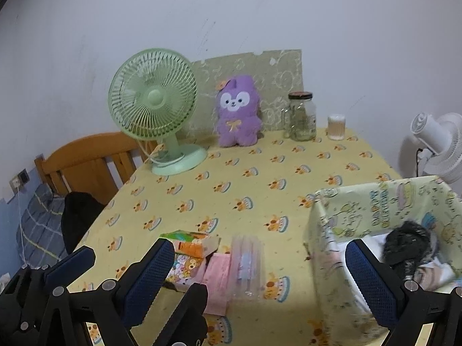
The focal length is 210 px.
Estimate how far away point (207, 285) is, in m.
0.232
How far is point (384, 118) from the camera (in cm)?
67.5
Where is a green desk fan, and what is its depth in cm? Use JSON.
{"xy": [151, 99], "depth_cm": 37.5}
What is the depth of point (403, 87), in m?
0.601
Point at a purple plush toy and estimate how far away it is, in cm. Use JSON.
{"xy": [237, 101], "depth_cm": 57.9}
